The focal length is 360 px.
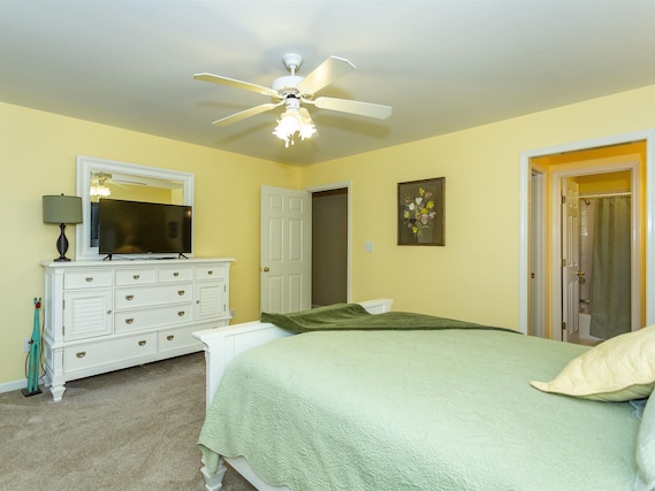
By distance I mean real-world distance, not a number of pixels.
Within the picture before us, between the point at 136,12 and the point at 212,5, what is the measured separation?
1.27 feet

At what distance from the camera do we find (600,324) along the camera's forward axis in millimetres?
4439

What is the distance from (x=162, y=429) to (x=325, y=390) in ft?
5.27

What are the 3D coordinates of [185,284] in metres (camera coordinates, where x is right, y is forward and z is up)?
(-1.39, 3.44, -0.38)

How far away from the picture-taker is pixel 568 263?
424cm

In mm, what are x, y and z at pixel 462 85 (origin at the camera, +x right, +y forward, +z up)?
(934, 2519, 1114)

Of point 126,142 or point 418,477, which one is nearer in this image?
point 418,477

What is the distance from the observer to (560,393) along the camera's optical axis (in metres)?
1.22

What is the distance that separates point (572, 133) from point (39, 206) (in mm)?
4420

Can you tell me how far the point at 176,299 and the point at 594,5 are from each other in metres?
3.57

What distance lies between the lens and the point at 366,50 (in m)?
2.04

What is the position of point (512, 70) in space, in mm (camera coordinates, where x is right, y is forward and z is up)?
(1181, 2322, 1118)

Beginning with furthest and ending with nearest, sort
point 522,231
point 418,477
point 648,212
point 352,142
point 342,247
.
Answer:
point 342,247 > point 352,142 > point 522,231 > point 648,212 > point 418,477

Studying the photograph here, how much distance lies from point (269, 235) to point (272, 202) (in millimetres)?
418

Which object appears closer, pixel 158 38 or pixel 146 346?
pixel 158 38

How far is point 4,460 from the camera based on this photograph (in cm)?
193

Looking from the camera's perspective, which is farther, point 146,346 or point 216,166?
point 216,166

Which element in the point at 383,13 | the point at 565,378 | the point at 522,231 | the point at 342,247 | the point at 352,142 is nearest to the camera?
the point at 565,378

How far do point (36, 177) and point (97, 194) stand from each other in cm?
46

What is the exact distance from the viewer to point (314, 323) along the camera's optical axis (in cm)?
213

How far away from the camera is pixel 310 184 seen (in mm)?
4955

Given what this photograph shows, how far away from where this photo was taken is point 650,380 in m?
1.07

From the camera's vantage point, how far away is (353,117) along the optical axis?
3135mm
